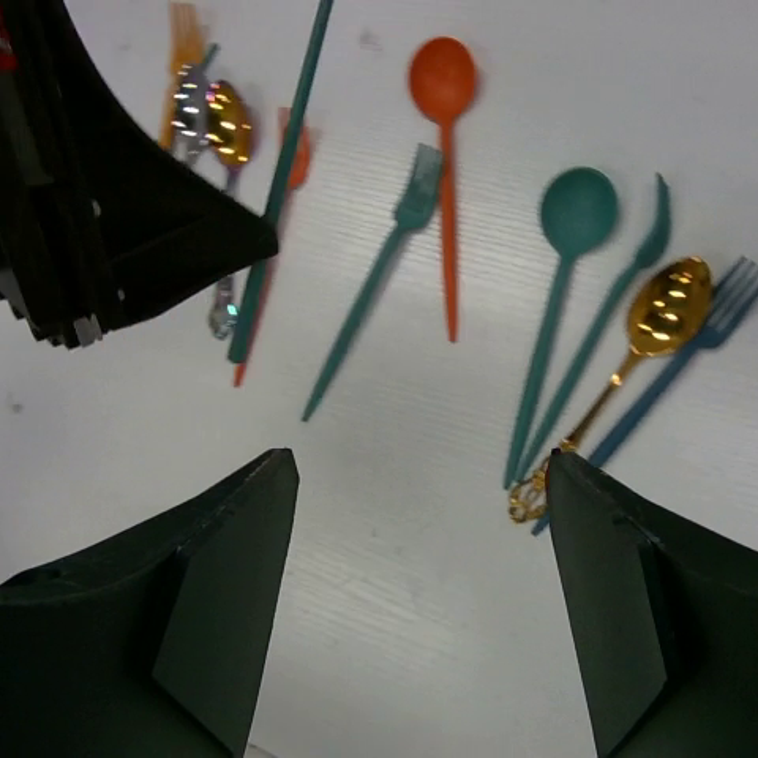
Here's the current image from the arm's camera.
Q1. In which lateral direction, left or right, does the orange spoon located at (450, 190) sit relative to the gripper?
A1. It's right for the orange spoon located at (450, 190).

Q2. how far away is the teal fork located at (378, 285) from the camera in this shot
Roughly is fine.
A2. Approximately 37 centimetres.

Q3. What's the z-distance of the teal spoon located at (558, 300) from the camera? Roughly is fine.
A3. It's roughly 34 centimetres from the lens.

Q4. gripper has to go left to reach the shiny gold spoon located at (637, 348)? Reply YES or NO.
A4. NO

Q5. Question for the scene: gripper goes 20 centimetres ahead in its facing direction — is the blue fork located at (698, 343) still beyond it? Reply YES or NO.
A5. NO

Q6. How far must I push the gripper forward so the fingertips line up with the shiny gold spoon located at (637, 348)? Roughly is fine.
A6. 14 centimetres ahead.

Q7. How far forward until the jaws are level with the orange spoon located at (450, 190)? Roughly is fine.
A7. Estimated 24 centimetres.

